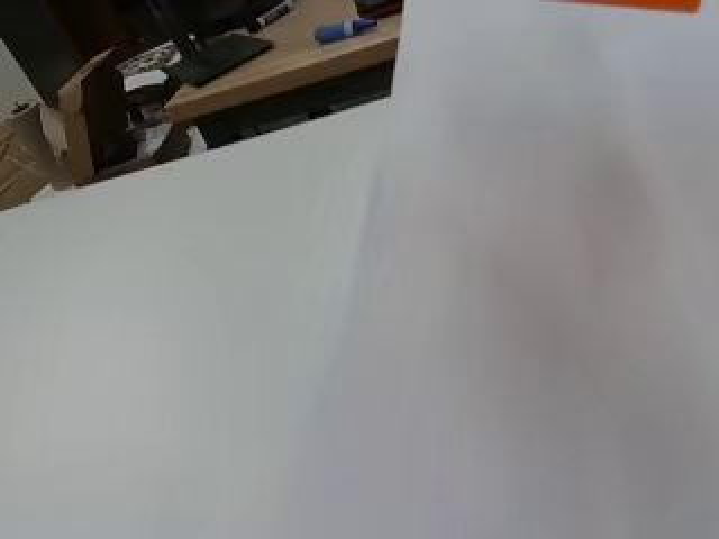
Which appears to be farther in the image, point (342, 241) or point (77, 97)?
point (77, 97)

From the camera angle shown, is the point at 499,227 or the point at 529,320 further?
the point at 499,227

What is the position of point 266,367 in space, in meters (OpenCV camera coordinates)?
(-0.050, 0.051, 0.353)

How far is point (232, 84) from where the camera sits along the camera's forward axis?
1129 mm

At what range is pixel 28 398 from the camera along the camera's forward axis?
0.41 m

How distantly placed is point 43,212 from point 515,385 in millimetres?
495

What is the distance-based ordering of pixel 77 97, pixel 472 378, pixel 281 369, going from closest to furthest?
pixel 472 378, pixel 281 369, pixel 77 97

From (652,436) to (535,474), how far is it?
4.4 cm

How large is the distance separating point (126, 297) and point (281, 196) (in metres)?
0.13

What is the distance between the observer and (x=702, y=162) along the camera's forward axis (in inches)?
14.05

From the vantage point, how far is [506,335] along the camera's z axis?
1.024ft

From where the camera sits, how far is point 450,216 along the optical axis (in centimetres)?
39.8

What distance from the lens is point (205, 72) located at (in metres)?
1.20

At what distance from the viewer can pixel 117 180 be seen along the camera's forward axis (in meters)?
0.62

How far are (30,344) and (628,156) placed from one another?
1.277 feet

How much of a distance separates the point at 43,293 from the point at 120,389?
16.2 cm

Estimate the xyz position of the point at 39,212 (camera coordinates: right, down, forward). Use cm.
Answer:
(-29.4, -5.2, 62.6)

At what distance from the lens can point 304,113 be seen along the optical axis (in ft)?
3.93

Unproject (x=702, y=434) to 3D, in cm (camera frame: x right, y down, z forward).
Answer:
(12.0, 5.9, 24.4)

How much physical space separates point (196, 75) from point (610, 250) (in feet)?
3.37

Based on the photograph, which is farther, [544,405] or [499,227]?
[499,227]

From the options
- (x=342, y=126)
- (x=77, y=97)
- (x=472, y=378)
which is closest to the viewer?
(x=472, y=378)

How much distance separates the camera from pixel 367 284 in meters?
0.38
